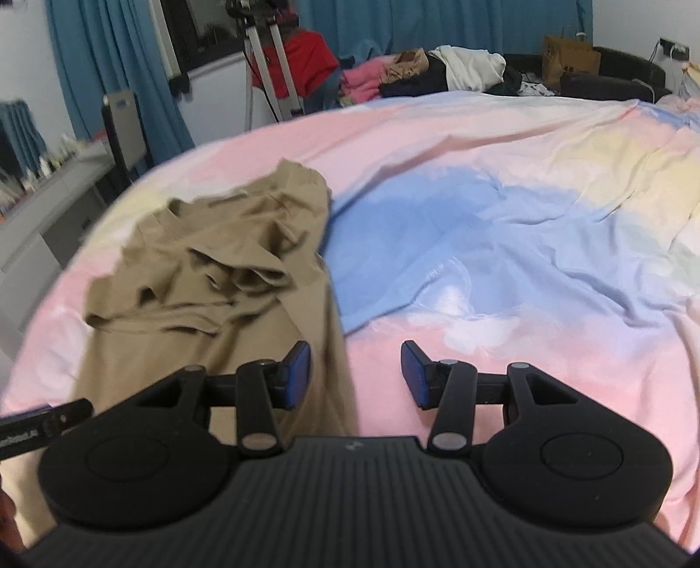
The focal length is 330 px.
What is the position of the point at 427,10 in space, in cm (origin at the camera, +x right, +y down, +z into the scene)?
(34.2, -127.7, 116.5)

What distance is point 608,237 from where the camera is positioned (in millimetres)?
257

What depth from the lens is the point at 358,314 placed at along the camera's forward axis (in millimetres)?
237

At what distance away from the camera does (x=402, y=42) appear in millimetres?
1282

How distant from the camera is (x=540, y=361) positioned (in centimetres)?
18.7

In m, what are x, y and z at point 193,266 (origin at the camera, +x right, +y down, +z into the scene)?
(-0.140, -0.007, 0.254)

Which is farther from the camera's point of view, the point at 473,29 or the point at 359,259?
the point at 473,29

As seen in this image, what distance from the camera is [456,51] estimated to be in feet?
3.370

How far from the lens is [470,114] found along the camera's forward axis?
0.454 meters

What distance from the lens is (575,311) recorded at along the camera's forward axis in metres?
0.206

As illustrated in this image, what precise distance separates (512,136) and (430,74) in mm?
825

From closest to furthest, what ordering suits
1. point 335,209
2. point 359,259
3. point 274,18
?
point 359,259
point 335,209
point 274,18

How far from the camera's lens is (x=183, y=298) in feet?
0.793

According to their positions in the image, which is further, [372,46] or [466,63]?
[372,46]

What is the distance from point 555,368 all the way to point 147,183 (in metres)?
0.707

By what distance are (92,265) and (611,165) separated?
2.585 feet

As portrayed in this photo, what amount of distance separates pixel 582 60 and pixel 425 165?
1.491 meters

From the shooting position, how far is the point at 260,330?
0.205m

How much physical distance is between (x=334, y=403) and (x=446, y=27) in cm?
172.8

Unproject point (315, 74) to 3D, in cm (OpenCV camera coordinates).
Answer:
(-16.5, -80.0, 112.1)

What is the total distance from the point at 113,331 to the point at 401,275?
275mm

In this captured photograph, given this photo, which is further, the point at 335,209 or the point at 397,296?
the point at 335,209

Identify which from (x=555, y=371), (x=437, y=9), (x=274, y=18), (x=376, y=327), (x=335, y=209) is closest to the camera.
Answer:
(x=555, y=371)
